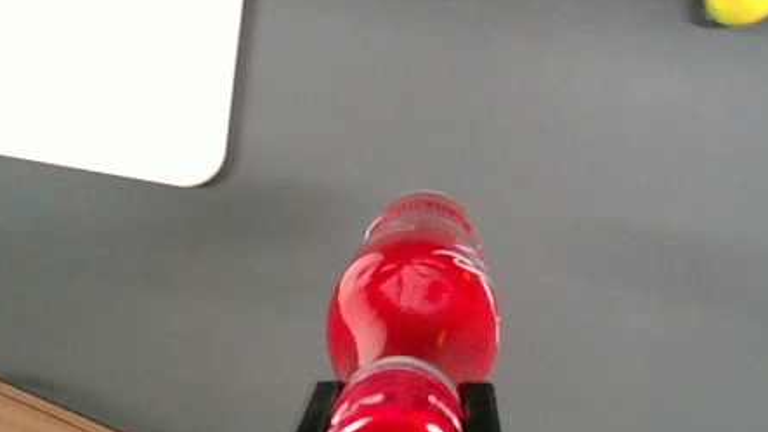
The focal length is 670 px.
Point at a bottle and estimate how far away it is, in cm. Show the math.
Location: (415, 309)
Opposite edges: (332, 360), (491, 364)
Apparent span = sqrt((491 - 332)**2 + (364 - 360)**2) = 159 px
True span ~ 4.4 cm
Distance = focal length * true span / apparent span = 670 * 4.4 / 159 = 18.5 cm
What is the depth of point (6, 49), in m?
0.523
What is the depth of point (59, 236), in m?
0.558
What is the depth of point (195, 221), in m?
0.557
